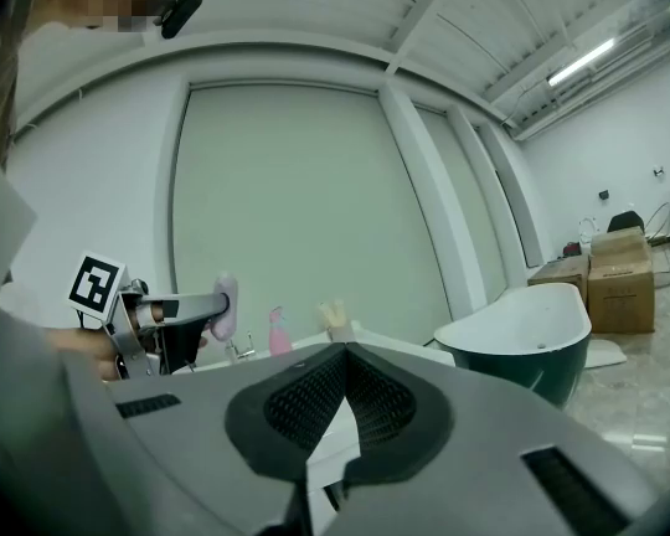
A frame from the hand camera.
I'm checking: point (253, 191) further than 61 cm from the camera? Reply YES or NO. YES
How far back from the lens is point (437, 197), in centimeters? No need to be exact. 115
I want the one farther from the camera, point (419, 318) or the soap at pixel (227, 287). point (419, 318)
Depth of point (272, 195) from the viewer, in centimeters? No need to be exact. 99
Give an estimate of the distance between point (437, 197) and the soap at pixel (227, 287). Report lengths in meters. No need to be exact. 1.36
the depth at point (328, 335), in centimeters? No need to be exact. 79
